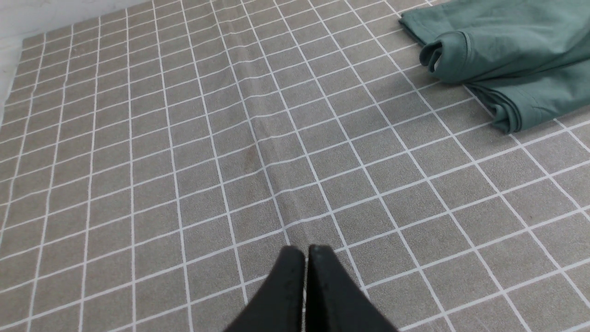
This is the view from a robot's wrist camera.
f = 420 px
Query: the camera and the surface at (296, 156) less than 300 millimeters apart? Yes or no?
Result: no
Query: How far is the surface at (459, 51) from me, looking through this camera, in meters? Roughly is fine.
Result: 0.40 meters
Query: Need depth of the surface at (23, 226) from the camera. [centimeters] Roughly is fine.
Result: 41 centimeters
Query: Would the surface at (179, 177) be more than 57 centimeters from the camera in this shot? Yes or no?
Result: no
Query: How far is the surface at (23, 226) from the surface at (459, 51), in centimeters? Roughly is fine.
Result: 46 centimeters
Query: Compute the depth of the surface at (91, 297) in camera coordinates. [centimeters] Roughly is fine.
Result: 36 centimeters
